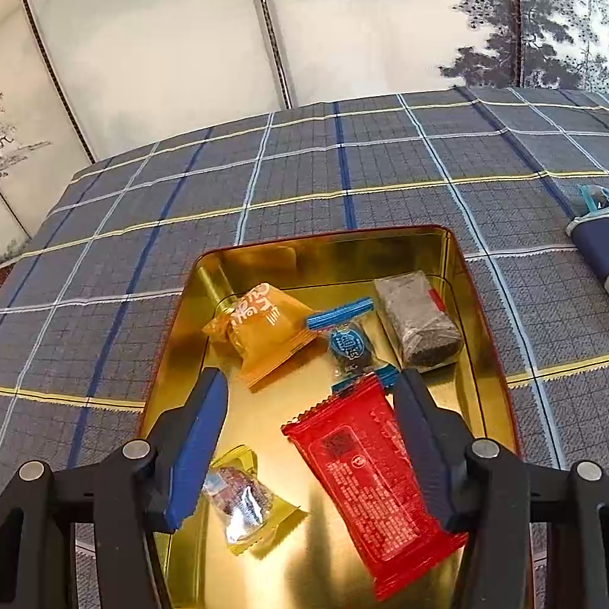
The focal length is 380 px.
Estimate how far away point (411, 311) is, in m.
0.21
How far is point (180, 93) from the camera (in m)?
0.68
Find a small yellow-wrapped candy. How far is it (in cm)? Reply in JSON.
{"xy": [246, 500], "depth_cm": 16.0}
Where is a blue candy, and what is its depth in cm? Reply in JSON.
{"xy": [350, 345], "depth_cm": 21.3}
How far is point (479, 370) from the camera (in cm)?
19.1
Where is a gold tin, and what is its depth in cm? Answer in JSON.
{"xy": [487, 336], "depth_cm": 17.2}
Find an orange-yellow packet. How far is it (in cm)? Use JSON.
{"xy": [264, 330], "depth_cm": 22.7}
